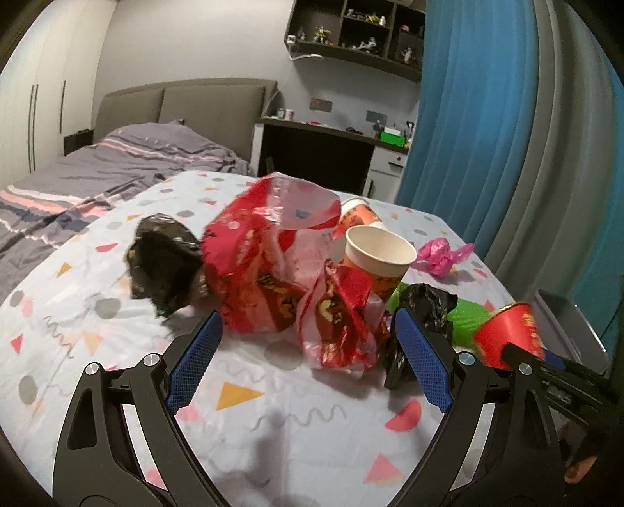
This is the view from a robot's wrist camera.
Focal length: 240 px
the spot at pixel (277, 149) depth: 1.57 meters.
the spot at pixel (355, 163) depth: 1.40 meters.
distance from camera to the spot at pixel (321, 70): 1.49 meters.
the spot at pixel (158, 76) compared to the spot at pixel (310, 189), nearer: The spot at pixel (310, 189).
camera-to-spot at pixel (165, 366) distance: 0.06 meters.
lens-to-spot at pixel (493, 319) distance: 0.17 meters.
